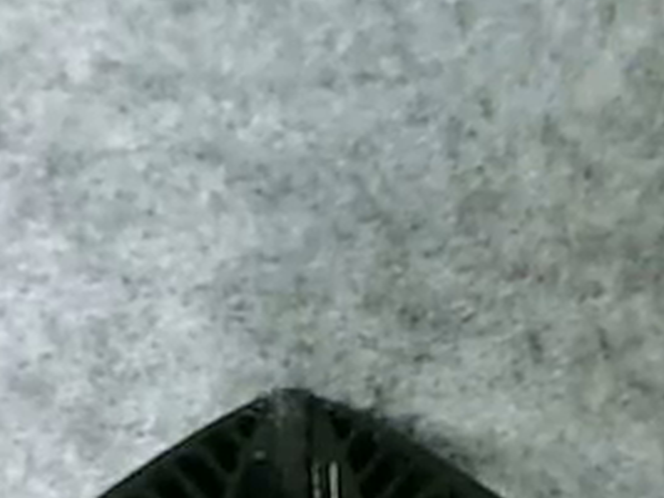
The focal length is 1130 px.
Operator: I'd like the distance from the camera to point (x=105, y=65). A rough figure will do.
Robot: Approximately 104 mm
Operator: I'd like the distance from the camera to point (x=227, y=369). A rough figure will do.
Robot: Approximately 114 mm
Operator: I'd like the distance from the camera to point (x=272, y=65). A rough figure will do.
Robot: Approximately 104 mm
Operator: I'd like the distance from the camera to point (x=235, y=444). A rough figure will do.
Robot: Approximately 110 mm
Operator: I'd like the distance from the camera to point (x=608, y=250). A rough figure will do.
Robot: Approximately 108 mm
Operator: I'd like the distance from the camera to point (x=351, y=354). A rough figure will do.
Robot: Approximately 113 mm
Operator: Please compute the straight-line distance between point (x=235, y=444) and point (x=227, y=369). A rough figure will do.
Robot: Approximately 8 mm
